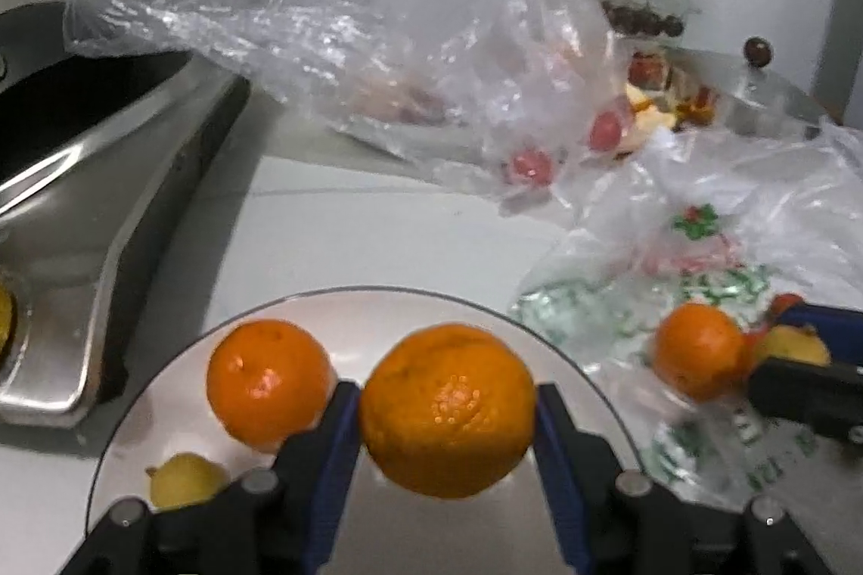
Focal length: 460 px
Looking at the big orange seen at (447, 404), how wide is it? Tell me briefly. Answer: 1.6 inches
